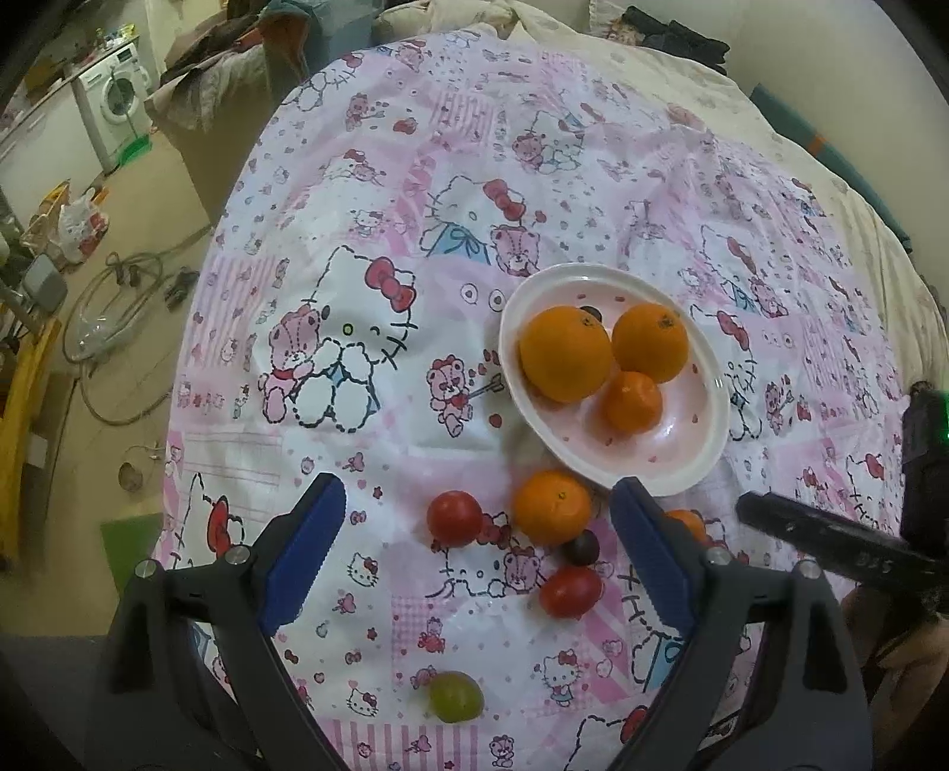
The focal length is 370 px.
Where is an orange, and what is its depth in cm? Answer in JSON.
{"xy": [561, 346], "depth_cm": 21.5}
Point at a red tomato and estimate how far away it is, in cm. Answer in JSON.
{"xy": [452, 512], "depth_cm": 18.4}
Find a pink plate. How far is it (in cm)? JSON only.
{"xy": [680, 451], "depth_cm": 23.9}
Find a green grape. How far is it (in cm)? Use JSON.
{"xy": [449, 686], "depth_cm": 14.0}
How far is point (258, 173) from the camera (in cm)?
26.3
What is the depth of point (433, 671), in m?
0.154
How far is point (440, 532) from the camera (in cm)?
18.2
